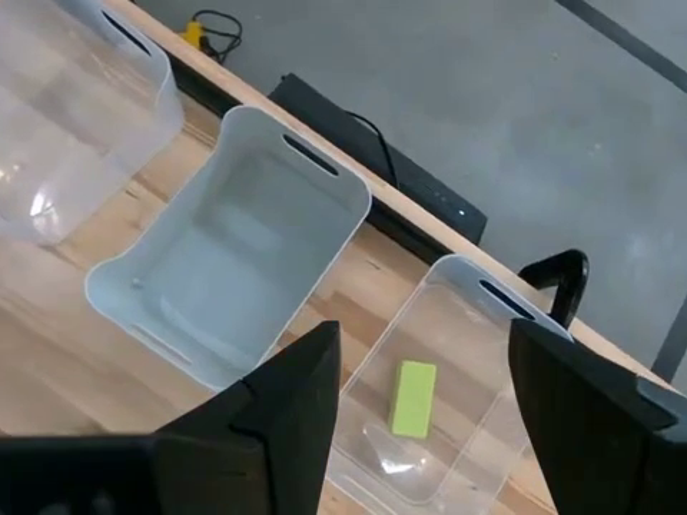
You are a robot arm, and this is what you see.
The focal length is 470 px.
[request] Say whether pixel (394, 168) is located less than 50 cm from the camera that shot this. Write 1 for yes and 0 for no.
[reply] 0
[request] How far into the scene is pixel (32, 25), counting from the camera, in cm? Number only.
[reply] 47.9
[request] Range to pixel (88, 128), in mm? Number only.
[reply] 459
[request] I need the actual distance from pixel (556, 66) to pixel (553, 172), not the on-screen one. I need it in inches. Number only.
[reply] 15.5
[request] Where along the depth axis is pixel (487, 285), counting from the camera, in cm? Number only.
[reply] 38.3
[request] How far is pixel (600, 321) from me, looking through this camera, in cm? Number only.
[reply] 133.2
